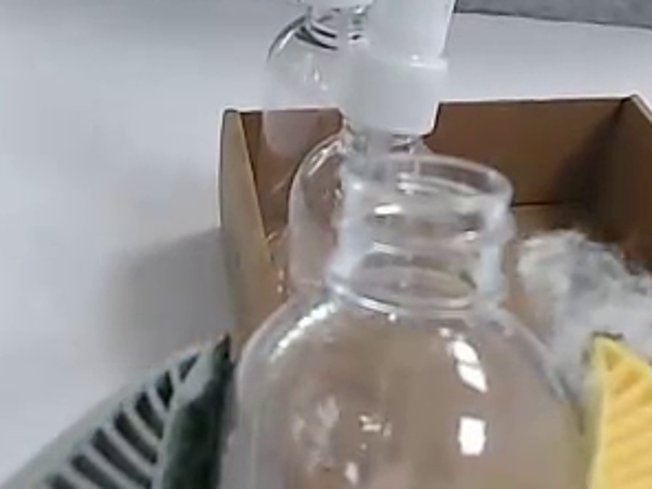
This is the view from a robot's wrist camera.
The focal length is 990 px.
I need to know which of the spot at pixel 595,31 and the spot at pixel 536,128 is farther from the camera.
the spot at pixel 595,31

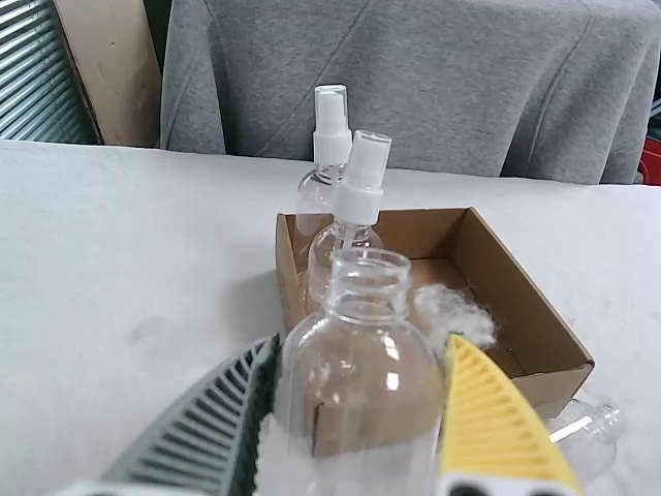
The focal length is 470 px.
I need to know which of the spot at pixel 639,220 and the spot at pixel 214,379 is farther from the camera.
the spot at pixel 639,220

